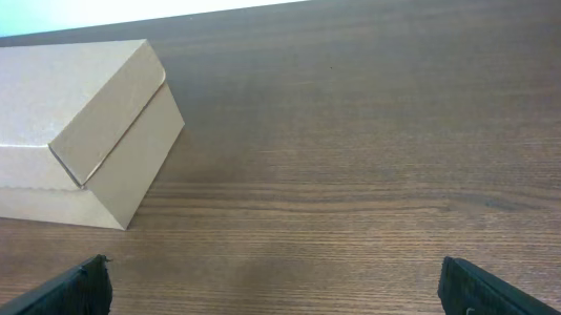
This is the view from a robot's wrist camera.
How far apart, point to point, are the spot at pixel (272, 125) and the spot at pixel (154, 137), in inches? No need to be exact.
4 inches

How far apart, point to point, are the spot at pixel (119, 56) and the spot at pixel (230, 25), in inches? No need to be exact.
11 inches

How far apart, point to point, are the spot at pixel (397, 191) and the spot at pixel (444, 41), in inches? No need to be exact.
10 inches

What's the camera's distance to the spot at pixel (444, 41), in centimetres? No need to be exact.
41 centimetres

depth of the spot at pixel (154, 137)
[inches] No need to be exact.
12 inches

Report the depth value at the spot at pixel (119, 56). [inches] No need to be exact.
11 inches

